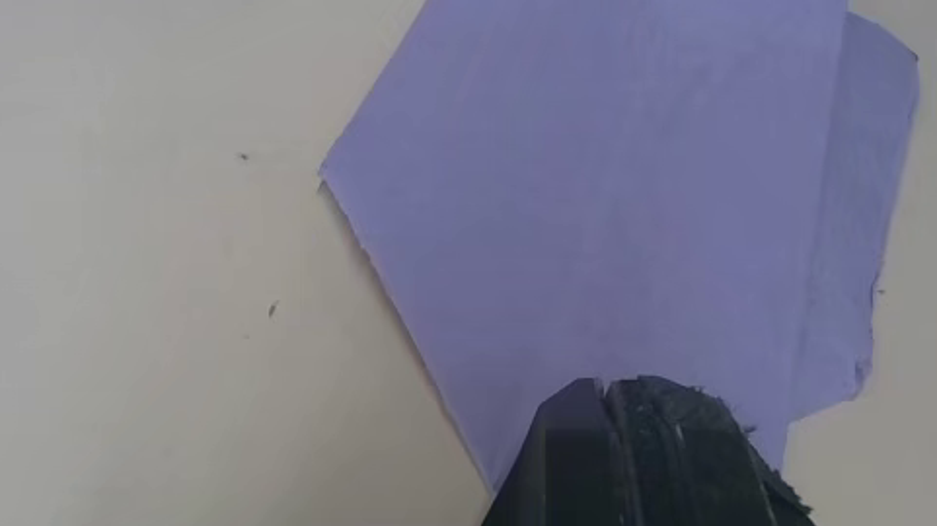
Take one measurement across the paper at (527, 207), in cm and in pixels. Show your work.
Real size ≈ 7.1 cm
Edge pixels: (344, 209), (819, 206)
Size in the image = √((819 - 344)² + (209 - 206)²) = 475 px
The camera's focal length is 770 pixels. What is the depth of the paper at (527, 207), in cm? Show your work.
Distance = focal length × real size / size in the image = 770 × 7.1 / 475 = 11.5 cm
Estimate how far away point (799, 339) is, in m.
0.104
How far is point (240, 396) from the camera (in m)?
0.100
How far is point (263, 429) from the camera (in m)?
0.098
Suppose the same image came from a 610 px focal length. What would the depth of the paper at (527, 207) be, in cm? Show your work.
Distance = focal length × real size / size in the image = 610 × 7.1 / 475 = 9.1 cm
